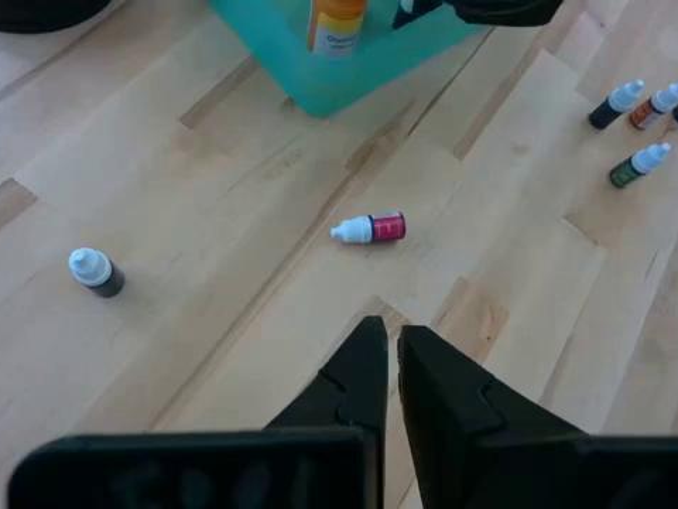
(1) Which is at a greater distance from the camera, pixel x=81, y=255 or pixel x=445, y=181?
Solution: Pixel x=445, y=181.
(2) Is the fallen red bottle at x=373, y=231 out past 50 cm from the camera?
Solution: Nope.
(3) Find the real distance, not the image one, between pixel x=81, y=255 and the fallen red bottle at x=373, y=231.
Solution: 16.5 cm.
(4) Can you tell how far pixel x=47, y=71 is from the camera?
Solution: 31.2 cm.
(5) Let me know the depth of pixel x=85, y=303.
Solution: 26.6 cm.
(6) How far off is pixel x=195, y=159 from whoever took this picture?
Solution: 30.8 cm.
